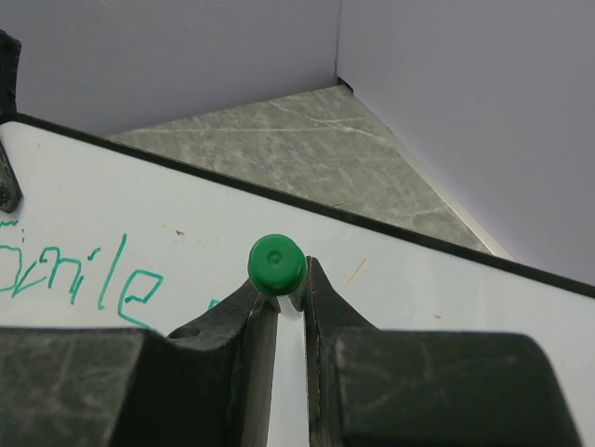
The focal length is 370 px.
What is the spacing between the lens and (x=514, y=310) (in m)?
0.18

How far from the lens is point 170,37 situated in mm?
566

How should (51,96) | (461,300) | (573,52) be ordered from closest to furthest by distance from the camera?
(461,300) → (573,52) → (51,96)

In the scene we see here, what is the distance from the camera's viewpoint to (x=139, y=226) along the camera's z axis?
21.6cm

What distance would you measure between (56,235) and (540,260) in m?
0.47

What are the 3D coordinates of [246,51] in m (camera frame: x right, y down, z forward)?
(-0.100, -0.294, 0.631)

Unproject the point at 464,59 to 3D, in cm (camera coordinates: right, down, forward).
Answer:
(19.1, -19.4, 43.4)

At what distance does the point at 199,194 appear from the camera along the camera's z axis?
0.681 ft

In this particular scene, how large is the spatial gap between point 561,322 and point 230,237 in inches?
6.84

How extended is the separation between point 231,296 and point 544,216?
1.344 feet

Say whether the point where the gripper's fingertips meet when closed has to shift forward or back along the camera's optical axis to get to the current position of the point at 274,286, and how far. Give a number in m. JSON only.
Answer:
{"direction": "back", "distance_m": 0.054}

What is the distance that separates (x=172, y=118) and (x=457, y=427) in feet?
2.30

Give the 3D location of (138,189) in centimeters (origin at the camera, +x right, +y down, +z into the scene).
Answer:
(-9.8, -1.9, 21.5)

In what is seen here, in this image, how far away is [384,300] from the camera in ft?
0.63

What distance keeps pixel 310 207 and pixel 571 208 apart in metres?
0.32

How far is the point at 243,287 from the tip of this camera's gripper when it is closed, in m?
0.04

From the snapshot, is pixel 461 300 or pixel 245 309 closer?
pixel 245 309

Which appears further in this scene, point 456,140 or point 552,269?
point 456,140

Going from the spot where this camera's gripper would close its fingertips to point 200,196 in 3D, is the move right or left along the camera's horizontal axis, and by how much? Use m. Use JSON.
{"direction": "left", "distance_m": 0.054}

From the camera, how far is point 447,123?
1.614ft

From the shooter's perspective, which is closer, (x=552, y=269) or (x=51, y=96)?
(x=552, y=269)

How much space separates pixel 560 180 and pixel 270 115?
0.44 meters

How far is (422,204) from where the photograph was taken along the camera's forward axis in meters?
0.49

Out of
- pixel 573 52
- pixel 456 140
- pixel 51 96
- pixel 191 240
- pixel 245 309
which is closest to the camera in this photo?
pixel 245 309

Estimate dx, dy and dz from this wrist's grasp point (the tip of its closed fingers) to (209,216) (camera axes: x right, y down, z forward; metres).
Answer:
(-0.049, -0.021, 0.058)

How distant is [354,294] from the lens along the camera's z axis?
0.20 metres

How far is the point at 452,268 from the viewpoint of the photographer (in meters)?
0.18
